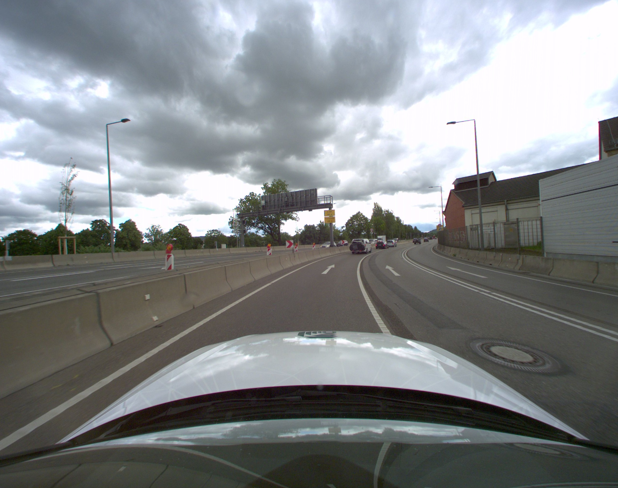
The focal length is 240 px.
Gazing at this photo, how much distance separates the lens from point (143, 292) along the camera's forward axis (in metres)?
4.41

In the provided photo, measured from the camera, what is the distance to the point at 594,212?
10.0m

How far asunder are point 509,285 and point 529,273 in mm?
5204

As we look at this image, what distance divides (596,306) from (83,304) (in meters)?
10.5

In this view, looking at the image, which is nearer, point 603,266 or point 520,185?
point 603,266

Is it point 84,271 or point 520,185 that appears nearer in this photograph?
point 84,271

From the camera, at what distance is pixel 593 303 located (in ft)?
19.4

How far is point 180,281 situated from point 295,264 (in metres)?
10.6

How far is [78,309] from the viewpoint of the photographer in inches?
130

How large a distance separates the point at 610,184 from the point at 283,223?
4995 centimetres

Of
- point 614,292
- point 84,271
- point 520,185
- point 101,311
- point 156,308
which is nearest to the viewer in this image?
point 101,311

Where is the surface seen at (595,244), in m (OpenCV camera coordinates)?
(12.54, 0.01, 10.05)

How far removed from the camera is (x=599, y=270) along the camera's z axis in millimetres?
8734

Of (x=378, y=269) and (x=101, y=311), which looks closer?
(x=101, y=311)

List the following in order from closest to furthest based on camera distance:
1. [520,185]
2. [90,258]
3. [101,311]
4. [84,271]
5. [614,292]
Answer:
[101,311] < [614,292] < [84,271] < [90,258] < [520,185]

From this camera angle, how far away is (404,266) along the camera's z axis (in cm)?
1525

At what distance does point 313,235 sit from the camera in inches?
2477

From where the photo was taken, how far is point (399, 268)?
13803mm

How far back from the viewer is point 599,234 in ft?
32.4

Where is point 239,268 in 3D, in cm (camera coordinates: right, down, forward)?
(-253, 87, 871)

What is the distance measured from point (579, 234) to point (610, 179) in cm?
264

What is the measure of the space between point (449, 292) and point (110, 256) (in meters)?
22.7

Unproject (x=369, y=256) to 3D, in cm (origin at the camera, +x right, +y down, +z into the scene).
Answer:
(618, 126, 2400)
